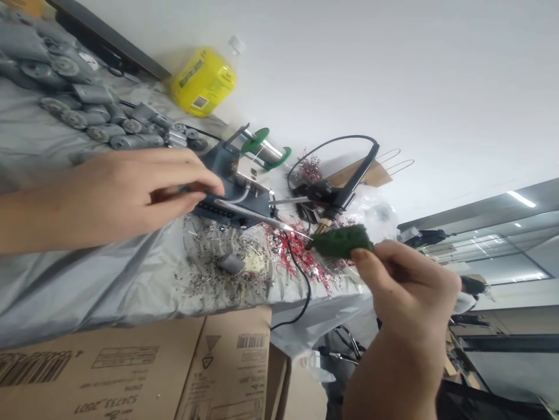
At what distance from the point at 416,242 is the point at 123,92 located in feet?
7.107

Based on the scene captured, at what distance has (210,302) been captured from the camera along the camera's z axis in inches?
8.18

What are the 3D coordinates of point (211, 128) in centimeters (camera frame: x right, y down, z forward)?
(-17.0, -26.9, 45.4)

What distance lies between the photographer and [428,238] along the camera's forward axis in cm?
165.7

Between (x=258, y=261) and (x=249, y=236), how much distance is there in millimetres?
56

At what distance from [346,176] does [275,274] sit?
0.584 m

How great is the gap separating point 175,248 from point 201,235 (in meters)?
0.042

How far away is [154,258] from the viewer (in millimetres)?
193

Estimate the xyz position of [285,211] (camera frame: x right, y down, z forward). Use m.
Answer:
(0.016, 0.006, 0.491)

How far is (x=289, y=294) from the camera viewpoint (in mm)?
308

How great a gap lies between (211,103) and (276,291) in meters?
0.524

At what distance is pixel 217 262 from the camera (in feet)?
0.803

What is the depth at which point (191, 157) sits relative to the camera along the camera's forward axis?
0.521ft

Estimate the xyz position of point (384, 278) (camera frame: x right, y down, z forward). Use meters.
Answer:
(0.089, 0.077, 0.158)

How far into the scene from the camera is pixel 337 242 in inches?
7.24

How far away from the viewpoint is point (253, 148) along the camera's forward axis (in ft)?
1.077

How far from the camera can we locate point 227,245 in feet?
0.894
